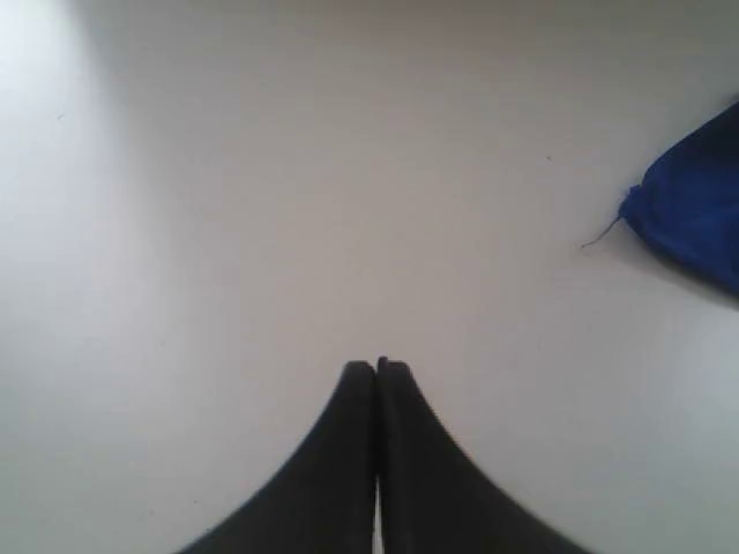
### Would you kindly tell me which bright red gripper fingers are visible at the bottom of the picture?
The gripper fingers at the bottom are actually black, not red.

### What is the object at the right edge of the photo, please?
A piece of blue fabric.

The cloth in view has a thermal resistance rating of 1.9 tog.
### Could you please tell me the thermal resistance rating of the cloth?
1.9 tog

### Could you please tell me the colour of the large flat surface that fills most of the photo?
The surface is a pale whitish grey.

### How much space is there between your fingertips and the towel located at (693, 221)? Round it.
About 28 cm

